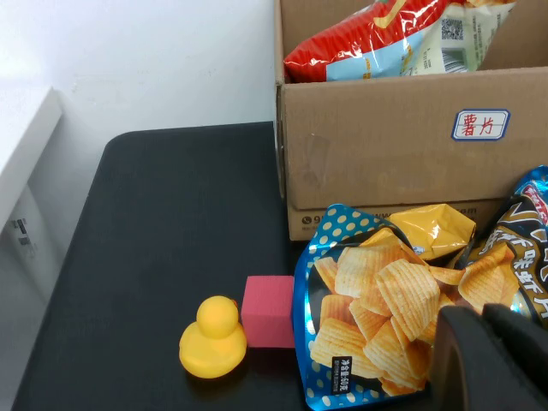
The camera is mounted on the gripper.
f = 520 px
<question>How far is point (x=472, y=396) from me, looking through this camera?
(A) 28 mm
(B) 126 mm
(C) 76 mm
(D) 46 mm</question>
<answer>C</answer>
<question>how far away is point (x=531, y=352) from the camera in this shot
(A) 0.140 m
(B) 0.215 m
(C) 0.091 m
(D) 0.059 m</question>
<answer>C</answer>
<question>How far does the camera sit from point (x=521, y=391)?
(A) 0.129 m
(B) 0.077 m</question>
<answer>B</answer>
